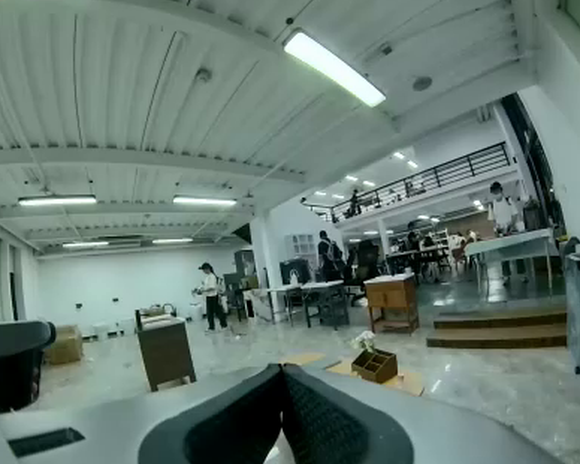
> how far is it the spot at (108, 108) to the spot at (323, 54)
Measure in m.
2.006 m.
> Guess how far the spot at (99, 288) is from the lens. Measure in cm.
459.1 cm.
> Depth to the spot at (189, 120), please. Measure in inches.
88.6 in.
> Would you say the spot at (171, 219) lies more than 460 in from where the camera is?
No.
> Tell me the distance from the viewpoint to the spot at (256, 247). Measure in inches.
216.5 in.
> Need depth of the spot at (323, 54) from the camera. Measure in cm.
141.1 cm.
